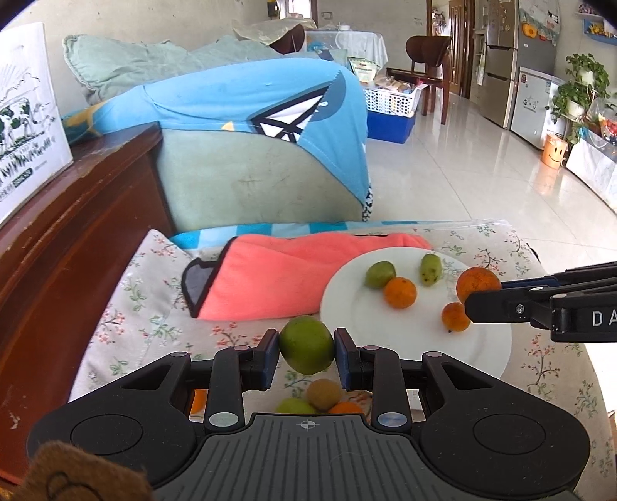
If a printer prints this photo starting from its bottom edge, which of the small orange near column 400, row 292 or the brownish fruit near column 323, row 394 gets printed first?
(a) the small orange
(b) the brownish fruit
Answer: b
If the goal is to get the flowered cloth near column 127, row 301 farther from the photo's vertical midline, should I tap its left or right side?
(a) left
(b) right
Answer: b
